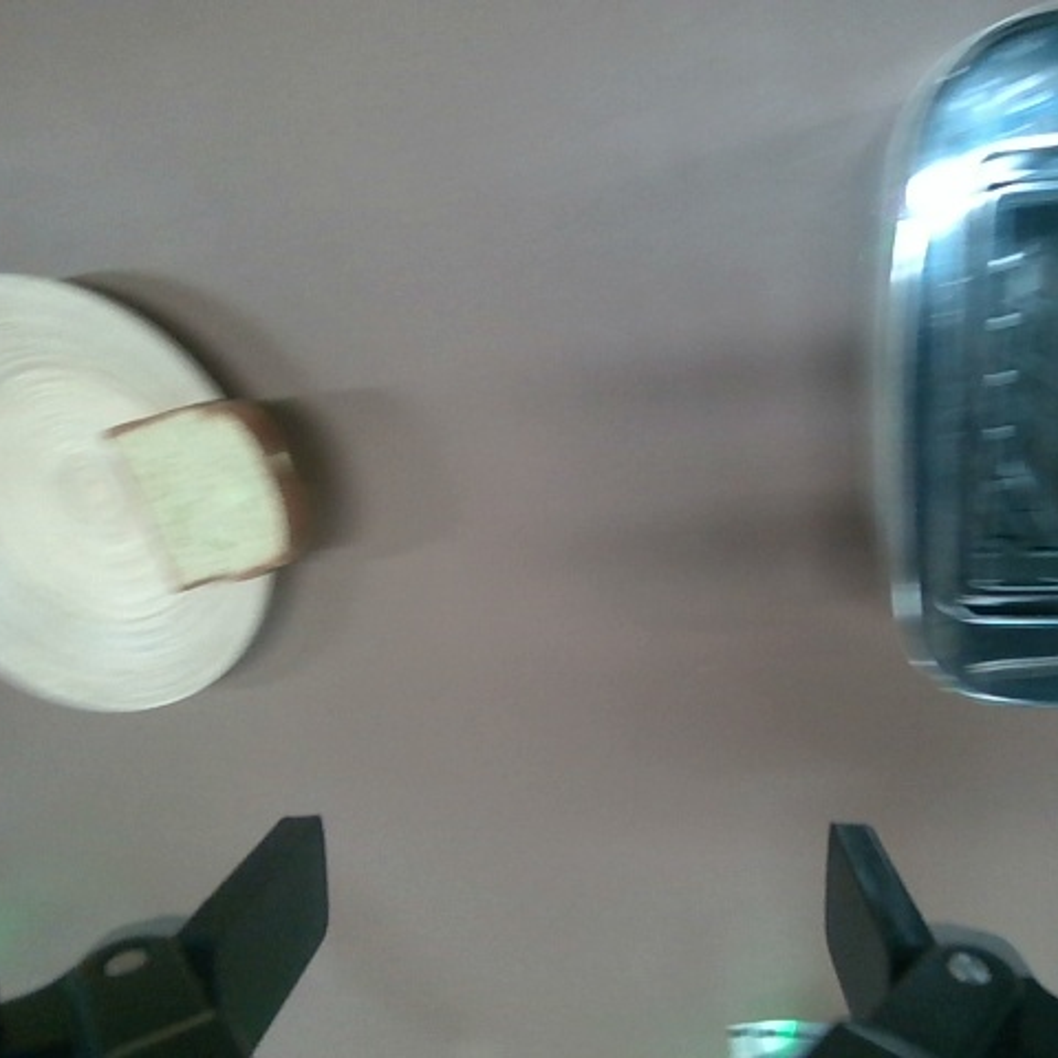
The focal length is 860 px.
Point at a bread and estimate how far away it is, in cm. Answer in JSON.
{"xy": [210, 472], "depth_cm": 55.1}
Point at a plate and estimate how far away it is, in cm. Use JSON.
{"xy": [49, 583], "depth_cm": 62.9}
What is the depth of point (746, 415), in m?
0.502
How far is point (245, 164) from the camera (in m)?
0.508
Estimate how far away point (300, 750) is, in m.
0.647
